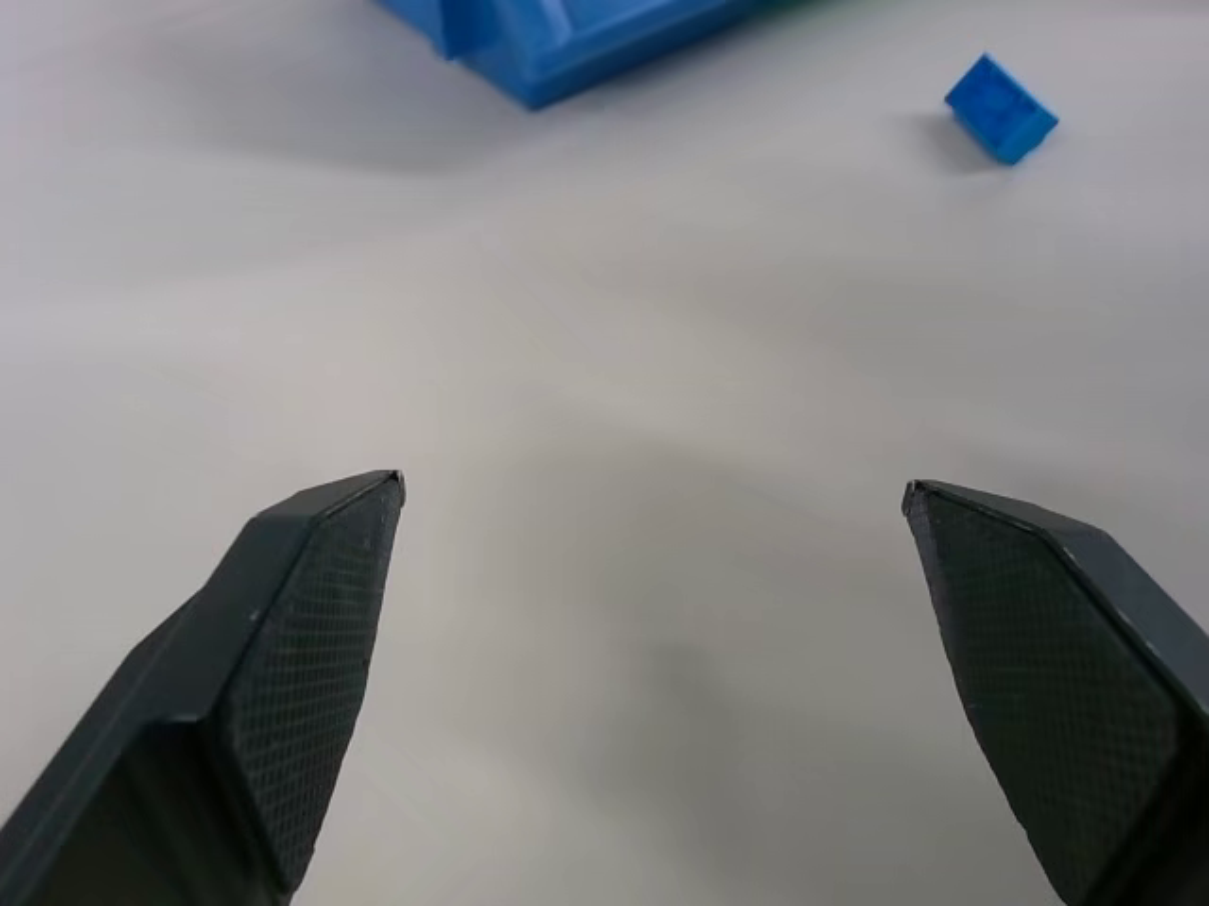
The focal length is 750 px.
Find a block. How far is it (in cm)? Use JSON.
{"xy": [1000, 108], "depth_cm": 20.9}
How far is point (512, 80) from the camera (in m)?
0.23
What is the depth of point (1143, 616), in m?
0.06
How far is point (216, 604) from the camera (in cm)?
6.4
